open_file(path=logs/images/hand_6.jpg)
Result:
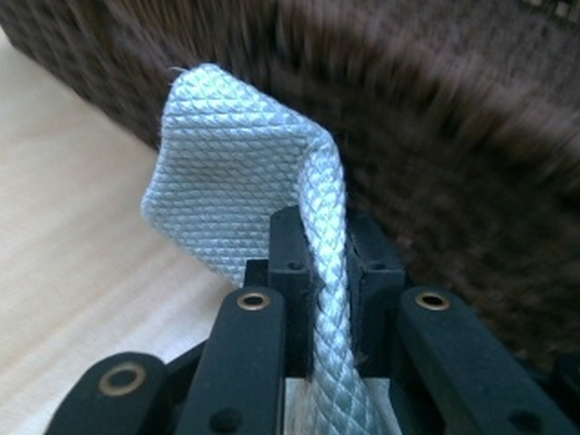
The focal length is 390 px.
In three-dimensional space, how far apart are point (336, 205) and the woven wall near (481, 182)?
~0.036 m
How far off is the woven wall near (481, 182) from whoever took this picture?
~0.096 m
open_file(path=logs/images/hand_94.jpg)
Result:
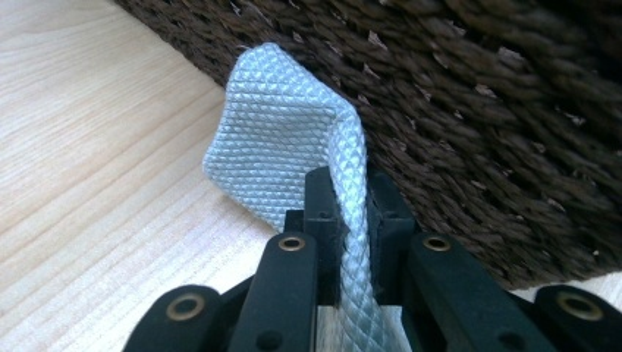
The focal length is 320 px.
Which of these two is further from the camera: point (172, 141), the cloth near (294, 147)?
point (172, 141)
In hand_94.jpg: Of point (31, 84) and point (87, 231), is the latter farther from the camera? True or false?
false
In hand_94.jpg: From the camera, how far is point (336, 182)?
~0.090 m
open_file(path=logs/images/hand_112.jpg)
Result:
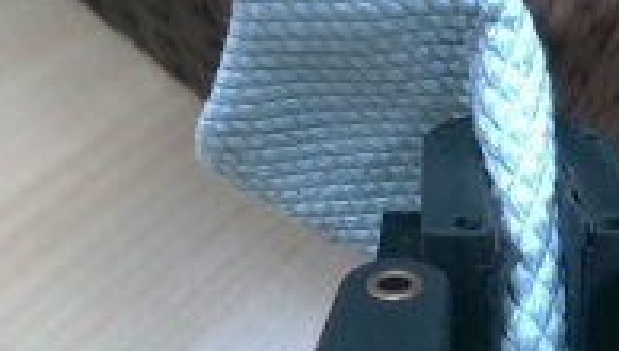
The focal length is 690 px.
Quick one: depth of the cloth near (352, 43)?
~0.102 m
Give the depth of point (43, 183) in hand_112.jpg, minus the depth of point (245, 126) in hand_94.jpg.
0.136 m
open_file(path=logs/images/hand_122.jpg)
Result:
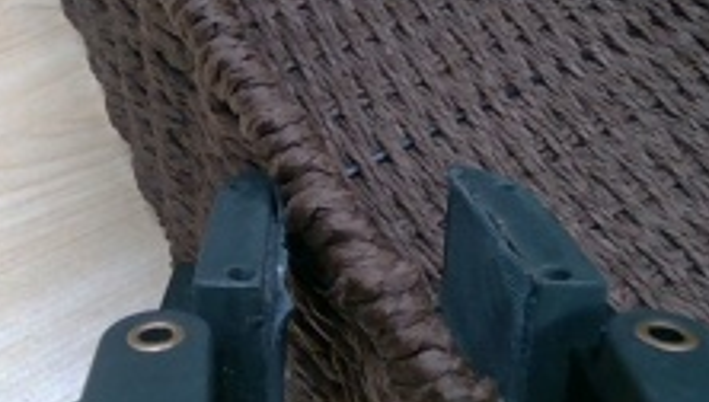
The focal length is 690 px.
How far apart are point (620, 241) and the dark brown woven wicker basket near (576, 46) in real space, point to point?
~0.079 m
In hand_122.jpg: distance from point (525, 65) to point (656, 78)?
~0.046 m
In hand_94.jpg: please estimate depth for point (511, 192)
~0.091 m
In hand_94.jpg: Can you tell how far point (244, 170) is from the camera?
~0.114 m
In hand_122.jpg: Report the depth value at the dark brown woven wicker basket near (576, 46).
~0.257 m
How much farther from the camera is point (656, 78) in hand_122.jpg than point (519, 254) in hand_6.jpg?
0.149 m
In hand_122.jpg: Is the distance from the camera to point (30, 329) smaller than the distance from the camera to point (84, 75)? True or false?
true
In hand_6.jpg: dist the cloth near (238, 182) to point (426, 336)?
~0.064 m
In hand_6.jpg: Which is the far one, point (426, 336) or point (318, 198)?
point (318, 198)
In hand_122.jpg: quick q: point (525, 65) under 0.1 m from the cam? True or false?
false
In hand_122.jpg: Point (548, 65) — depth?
~0.251 m
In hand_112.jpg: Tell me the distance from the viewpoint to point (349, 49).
~0.104 m
